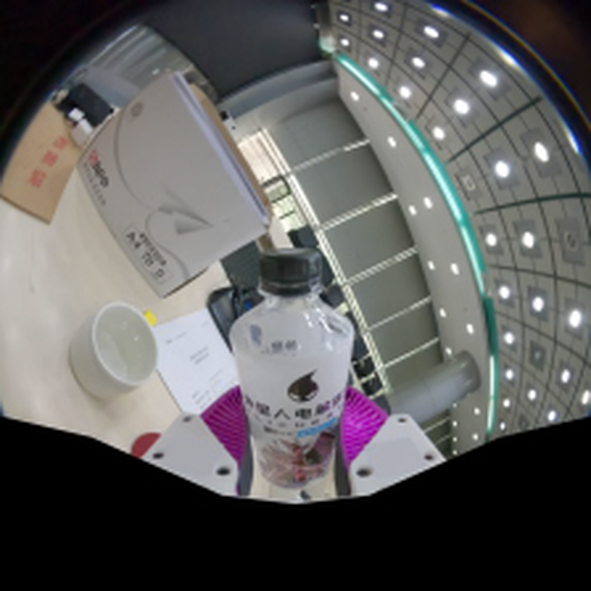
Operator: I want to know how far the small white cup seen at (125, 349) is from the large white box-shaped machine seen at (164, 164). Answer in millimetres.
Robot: Around 234 mm.
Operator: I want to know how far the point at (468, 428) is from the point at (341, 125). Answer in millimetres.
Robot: Around 8648 mm.
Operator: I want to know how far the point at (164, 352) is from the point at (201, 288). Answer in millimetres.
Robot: Around 211 mm.
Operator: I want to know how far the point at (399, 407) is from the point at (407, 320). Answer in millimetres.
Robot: Around 2368 mm.
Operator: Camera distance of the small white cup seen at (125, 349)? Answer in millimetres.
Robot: Around 205 mm.
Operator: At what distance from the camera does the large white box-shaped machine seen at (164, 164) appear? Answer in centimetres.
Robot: Around 22.6 cm.
